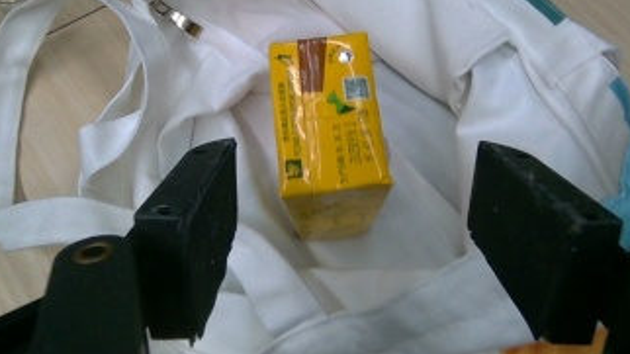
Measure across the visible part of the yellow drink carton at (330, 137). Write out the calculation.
Physical size ~ 3.8 cm
Endpoints: (277, 145), (382, 130)
Size in pixels = sqrt((382 - 277)**2 + (145 - 130)**2) = 106 px
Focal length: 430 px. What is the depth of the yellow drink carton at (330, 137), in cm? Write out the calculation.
Distance from the camera = focal length * physical size / size in pixels = 430 * 3.8 / 106 = 15.4 cm
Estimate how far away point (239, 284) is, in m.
0.201
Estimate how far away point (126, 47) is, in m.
0.292
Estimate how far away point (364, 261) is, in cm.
24.1
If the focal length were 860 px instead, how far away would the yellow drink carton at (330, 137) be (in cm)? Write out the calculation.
Distance from the camera = focal length * physical size / size in pixels = 860 * 3.8 / 106 = 30.8 cm
